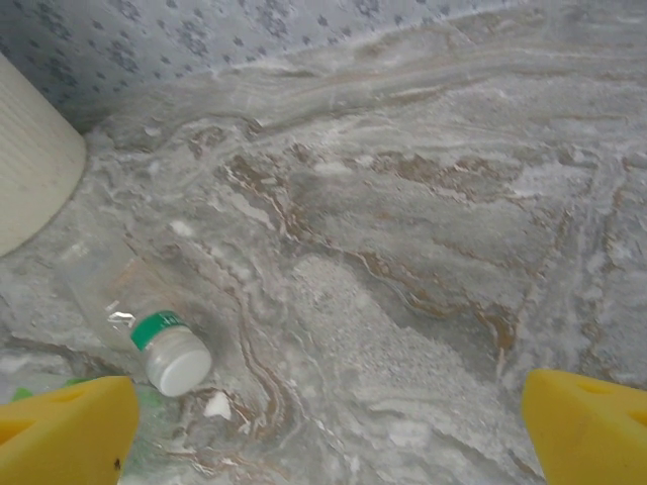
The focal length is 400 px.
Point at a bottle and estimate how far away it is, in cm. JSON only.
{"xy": [124, 300], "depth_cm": 35.3}
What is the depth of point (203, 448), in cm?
26.7
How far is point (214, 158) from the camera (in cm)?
42.4
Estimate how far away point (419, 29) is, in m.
0.432
